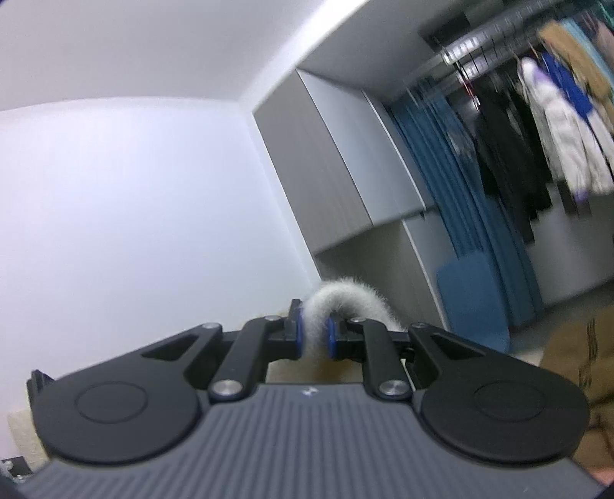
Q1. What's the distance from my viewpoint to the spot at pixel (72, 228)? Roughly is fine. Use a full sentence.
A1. The photo places the spot at pixel (72, 228) at a depth of 924 mm.

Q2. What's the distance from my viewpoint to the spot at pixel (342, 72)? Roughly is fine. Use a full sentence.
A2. The photo places the spot at pixel (342, 72) at a depth of 1831 mm.

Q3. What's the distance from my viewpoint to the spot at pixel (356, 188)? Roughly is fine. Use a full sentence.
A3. The photo places the spot at pixel (356, 188) at a depth of 1473 mm.

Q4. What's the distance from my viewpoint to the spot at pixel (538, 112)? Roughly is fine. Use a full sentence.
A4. The photo places the spot at pixel (538, 112) at a depth of 1104 mm.

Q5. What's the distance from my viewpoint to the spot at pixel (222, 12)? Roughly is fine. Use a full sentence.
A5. The photo places the spot at pixel (222, 12) at a depth of 1038 mm.

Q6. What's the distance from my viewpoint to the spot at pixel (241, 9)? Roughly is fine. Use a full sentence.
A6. The photo places the spot at pixel (241, 9) at a depth of 1072 mm.

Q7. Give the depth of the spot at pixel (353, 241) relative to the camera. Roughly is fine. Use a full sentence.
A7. Seen from the camera, the spot at pixel (353, 241) lies at a depth of 1965 mm.

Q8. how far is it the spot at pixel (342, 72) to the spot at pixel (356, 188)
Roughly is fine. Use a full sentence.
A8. The straight-line distance between the spot at pixel (342, 72) and the spot at pixel (356, 188) is 1025 mm.

